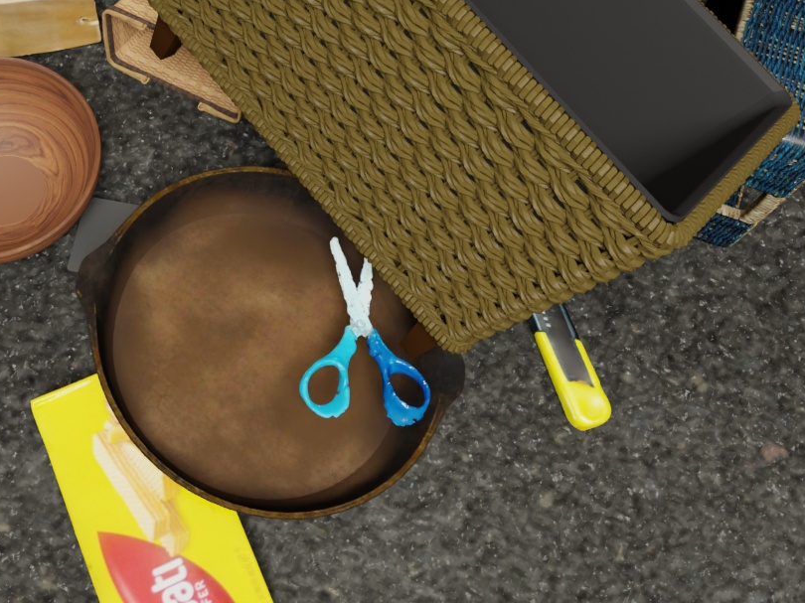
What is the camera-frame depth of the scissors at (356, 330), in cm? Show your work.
Edge pixels: (336, 236), (336, 417)
Physical span across the line of sight ≈ 11.3 cm
Apparent span = 417 - 236 = 181 px
Focal length ≈ 910 px
Distance = focal length * physical span / apparent span = 910 * 11.3 / 181 = 56.8 cm
